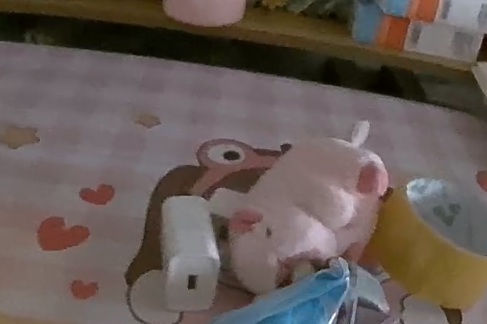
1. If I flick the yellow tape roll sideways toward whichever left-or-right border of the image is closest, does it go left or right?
right
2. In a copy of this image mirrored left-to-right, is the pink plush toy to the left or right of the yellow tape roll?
right
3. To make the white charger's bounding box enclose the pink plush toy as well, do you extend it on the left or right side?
right
